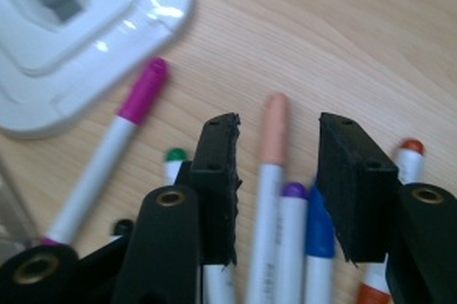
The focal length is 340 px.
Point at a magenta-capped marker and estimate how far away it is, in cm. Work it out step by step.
Position in the image: (133, 111)
Edge pixels: (128, 119), (162, 60)
Span in the image = √((162 - 128)² + (119 - 60)²) = 68 px
Actual span ≈ 4.5 cm
Distance = focal length · actual span / span in the image = 340 · 4.5 / 68 = 22.5 cm
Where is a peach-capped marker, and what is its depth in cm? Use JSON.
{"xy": [264, 236], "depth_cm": 19.3}
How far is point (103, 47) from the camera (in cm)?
23.8
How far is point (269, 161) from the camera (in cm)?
20.5
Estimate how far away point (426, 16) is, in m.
0.24
